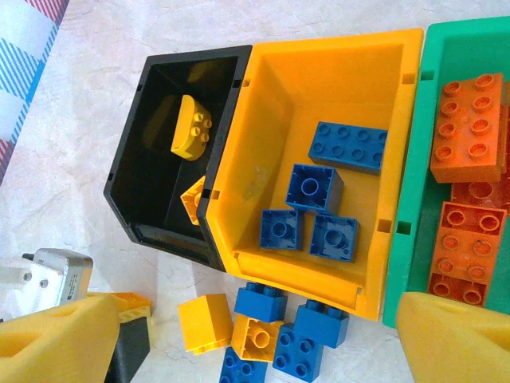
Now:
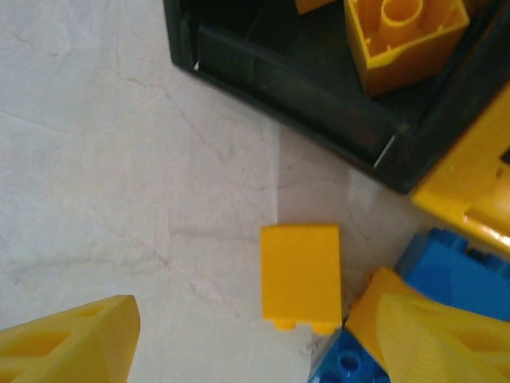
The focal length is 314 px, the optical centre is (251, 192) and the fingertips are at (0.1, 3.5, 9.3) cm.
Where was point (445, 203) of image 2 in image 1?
[234, 271]
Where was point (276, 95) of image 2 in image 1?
[172, 243]
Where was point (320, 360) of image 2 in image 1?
[222, 366]
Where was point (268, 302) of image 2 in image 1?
[187, 341]
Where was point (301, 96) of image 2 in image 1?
[179, 242]
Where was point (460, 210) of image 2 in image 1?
[239, 272]
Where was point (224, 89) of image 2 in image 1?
[153, 247]
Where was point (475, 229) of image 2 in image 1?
[249, 278]
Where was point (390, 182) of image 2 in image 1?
[218, 269]
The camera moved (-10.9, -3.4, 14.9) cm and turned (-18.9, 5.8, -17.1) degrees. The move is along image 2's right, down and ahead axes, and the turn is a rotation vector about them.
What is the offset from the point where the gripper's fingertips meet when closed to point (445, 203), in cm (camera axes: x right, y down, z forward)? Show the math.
In image 1: (234, 271)
Lens distortion: small
Corrected for the turn = (234, 271) rotated by (18.9, -5.8, 17.1) degrees = (196, 154)
Parallax in x = 196 - 445 = -249 px
Pixels from centre = 196 - 251 = -55 px
Depth = (focal length × move right - pixels from centre × move ahead) / parallax = (314 × (-10.9) - (-55) × 14.9) / (-249) = (-3422.6 - (-819.5)) / (-249) = -2603.1 / (-249) = 10.5 cm
Right of the camera = (x - centre x) × depth / focal length = (445 - 251) × 10.5 / 314 = 6.5 cm
Down from the camera = (y - centre y) × depth / focal length = (203 - 192) × 10.5 / 314 = 0.4 cm
Offset = (right, down, depth) - fingertips = (6.5, 0.4, 10.5) - (0.1, 3.5, 9.3) = (6.4, -3.1, 1.2) cm
If I closed now, would that point be between the fingertips? no
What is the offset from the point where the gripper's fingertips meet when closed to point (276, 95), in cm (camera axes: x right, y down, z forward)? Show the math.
In image 1: (172, 243)
Lens distortion: small
Corrected for the turn = (172, 243) rotated by (18.9, -5.8, 17.1) degrees = (140, 108)
Parallax in x = 140 - 276 = -136 px
Pixels from centre = 140 - 251 = -111 px
Depth = (focal length × move right - pixels from centre × move ahead) / parallax = (314 × (-10.9) - (-111) × 14.9) / (-136) = (-3422.6 - (-1653.9)) / (-136) = -1768.7 / (-136) = 13.0 cm
Right of the camera = (x - centre x) × depth / focal length = (276 - 251) × 13.0 / 314 = 1.0 cm
Down from the camera = (y - centre y) × depth / focal length = (95 - 192) × 13.0 / 314 = -4.0 cm
Offset = (right, down, depth) - fingertips = (1.0, -4.0, 13.0) - (0.1, 3.5, 9.3) = (0.9, -7.5, 3.7) cm
If I closed now, would that point be between the fingertips? no
